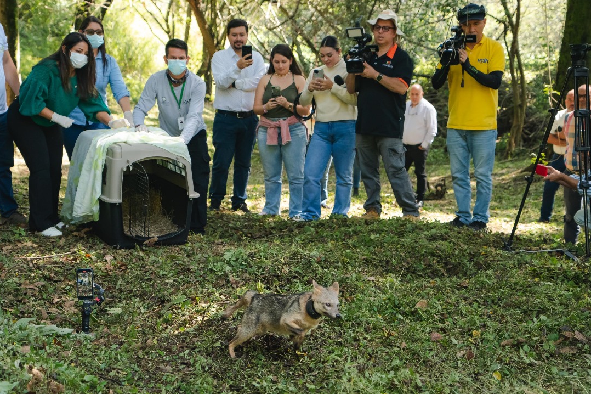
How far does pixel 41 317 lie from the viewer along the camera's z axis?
4.42m

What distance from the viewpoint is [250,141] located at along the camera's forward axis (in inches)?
319

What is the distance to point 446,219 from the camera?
9.00 m

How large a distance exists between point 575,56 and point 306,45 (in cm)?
843

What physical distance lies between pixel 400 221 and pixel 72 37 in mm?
3902

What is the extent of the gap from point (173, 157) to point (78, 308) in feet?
6.24

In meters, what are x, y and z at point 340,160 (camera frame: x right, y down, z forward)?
(0.52, -0.43, 7.48)

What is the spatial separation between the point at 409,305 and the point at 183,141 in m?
2.94

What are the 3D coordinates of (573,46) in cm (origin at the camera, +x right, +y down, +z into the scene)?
(241, -130, 562)

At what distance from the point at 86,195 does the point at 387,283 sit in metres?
2.92

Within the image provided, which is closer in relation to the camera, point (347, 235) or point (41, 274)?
point (41, 274)

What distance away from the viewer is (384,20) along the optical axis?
7040 mm

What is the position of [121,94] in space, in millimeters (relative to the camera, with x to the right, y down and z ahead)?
(-1980, -1163, 7213)

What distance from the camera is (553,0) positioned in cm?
2591

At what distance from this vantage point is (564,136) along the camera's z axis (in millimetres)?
7754

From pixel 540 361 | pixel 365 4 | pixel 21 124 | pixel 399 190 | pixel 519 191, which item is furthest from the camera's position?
pixel 365 4

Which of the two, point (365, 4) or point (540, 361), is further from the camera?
point (365, 4)

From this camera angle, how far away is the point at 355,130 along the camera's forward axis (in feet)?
24.2

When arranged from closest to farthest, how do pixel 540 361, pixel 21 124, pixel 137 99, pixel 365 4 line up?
pixel 540 361 < pixel 21 124 < pixel 365 4 < pixel 137 99

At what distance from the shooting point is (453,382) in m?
3.81

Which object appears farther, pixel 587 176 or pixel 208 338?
pixel 587 176

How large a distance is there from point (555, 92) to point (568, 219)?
3963mm

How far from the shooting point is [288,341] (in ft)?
14.2
